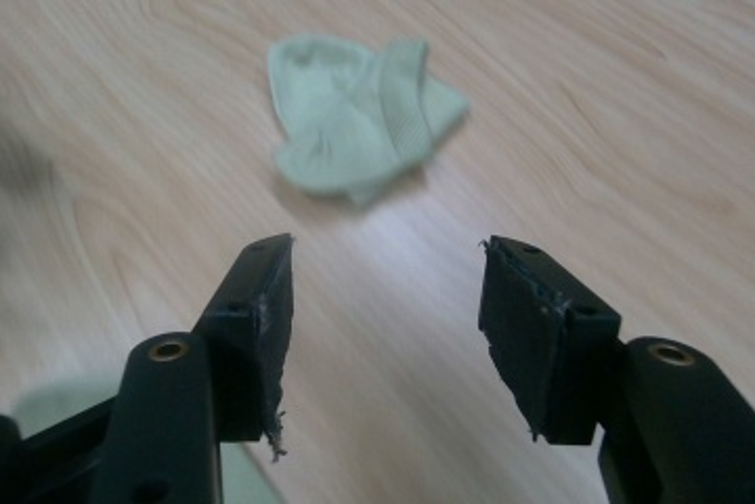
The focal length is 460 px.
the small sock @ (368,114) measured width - 8.8 cm
